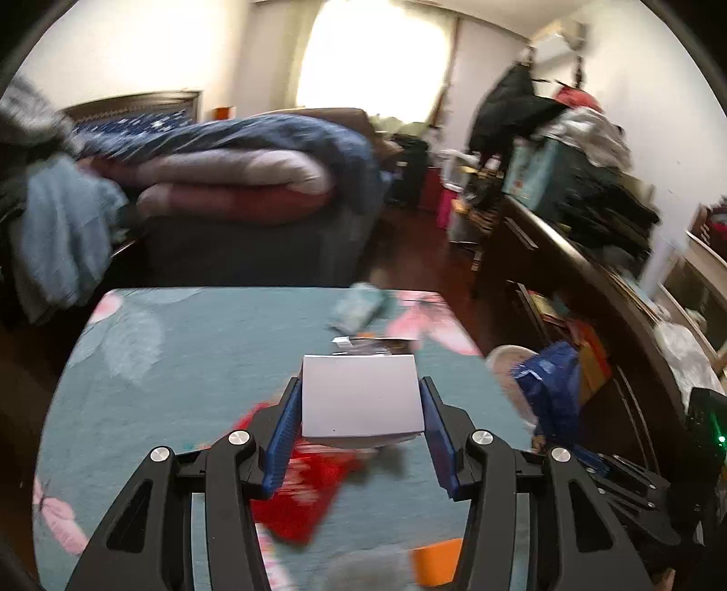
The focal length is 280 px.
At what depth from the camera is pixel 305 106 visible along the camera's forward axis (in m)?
2.415

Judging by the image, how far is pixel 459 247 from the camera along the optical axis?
6.939ft

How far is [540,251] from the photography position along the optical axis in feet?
2.729

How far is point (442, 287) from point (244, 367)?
1.448 m

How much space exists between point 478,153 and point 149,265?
1876mm

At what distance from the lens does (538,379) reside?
0.166 meters

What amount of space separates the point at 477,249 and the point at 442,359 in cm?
182.4

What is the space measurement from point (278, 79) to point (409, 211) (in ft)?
7.095

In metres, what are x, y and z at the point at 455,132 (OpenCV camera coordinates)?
(1.037, -1.920, 2.383)

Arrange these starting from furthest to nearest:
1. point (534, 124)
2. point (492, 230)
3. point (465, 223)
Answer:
point (465, 223), point (492, 230), point (534, 124)

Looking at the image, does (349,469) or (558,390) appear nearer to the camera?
(558,390)

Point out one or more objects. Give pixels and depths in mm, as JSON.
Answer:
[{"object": "silver wrapper", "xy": [373, 344], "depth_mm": 300}, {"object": "teal flowered tabletop", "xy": [191, 364], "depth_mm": 267}, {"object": "dark cluttered sideboard", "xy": [591, 282], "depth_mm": 527}, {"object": "white paper box", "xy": [361, 396], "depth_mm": 108}, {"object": "blue bag", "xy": [555, 387], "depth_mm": 159}, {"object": "teal packet", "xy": [359, 307], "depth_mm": 376}]

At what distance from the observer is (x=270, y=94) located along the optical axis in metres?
2.321

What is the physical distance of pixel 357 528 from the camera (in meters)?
0.175

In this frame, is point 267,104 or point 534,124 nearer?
point 534,124

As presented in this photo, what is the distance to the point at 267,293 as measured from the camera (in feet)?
1.281

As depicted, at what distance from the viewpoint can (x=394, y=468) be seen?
0.226 meters

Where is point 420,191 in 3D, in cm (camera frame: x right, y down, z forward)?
(62.3, -121.9, 257.0)
